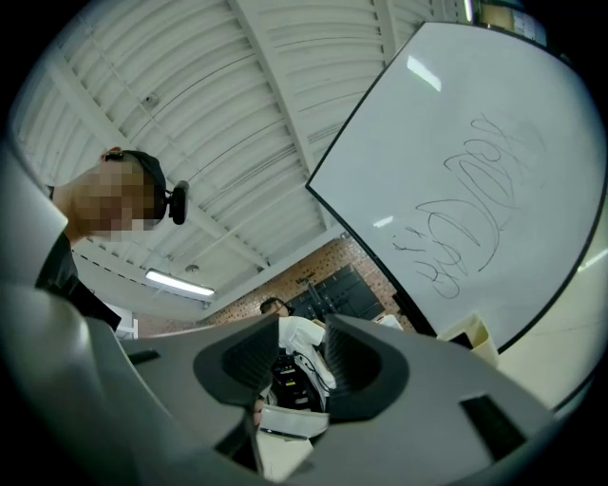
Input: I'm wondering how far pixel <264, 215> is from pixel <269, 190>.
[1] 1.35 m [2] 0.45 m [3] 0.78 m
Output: 2
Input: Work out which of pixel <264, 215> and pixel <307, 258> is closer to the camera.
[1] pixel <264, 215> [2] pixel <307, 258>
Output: 1
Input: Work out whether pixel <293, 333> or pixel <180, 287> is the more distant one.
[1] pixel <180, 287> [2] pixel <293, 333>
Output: 1
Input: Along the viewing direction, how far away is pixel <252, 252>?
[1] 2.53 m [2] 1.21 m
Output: 1
